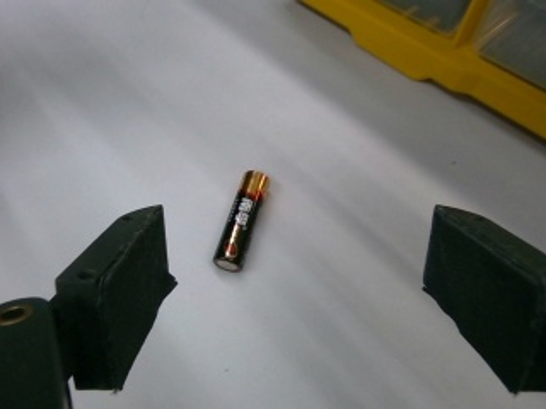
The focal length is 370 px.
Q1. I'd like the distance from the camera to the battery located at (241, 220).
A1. 0.169 m or so.

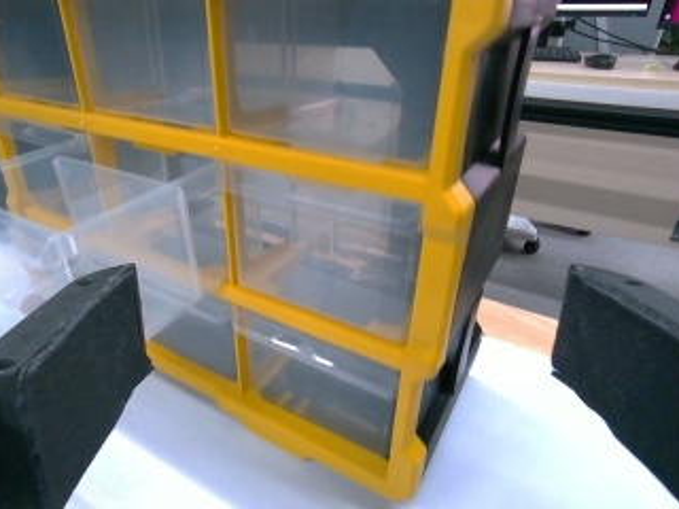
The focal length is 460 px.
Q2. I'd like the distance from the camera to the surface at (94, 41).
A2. 0.273 m or so.

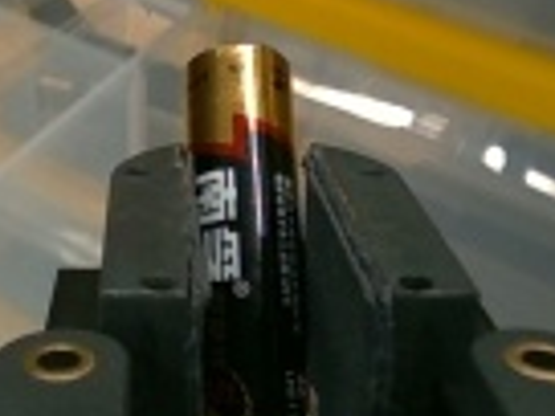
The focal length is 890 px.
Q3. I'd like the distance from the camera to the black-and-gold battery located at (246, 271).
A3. 0.098 m or so.

